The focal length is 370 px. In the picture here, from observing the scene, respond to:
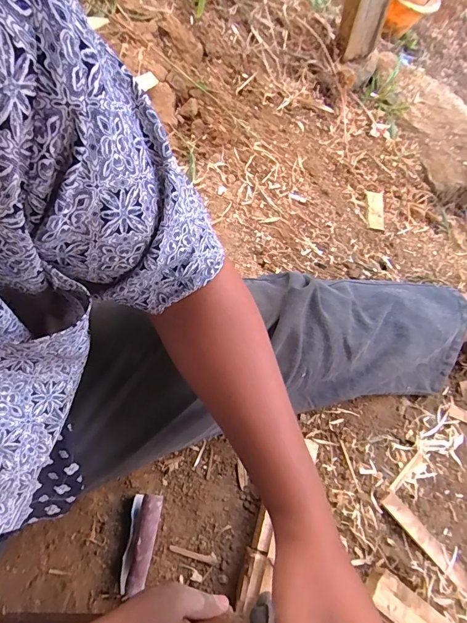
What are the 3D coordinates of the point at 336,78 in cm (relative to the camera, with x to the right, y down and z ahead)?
(24.2, -54.5, 86.9)

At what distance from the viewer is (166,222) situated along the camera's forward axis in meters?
0.23

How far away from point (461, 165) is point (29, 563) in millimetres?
1122

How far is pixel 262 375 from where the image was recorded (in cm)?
28.9

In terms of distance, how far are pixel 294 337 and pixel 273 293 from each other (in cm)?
6.4

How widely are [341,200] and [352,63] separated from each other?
0.40m

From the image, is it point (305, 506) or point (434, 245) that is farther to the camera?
point (434, 245)

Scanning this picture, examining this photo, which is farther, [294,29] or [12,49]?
[294,29]

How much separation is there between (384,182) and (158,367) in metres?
0.74

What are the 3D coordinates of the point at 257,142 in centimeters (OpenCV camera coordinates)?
(4.7, -33.5, 73.5)

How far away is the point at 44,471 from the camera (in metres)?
0.32

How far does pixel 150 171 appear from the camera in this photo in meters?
0.23

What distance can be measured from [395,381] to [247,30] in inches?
31.64

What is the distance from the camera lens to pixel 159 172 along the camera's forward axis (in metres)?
0.24

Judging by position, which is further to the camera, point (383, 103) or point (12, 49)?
point (383, 103)

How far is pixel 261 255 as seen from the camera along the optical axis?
2.063 feet

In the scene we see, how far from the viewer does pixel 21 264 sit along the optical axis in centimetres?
19.7

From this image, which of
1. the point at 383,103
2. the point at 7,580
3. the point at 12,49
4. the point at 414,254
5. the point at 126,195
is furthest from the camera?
the point at 383,103

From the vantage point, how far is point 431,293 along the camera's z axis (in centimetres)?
58.1

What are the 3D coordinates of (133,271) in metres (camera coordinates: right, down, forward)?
(-0.066, -0.026, 0.243)

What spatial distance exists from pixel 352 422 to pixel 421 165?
67.2cm

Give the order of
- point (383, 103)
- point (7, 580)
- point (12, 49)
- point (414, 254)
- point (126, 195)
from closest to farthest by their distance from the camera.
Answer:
1. point (12, 49)
2. point (126, 195)
3. point (7, 580)
4. point (414, 254)
5. point (383, 103)

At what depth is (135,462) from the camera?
14.83 inches
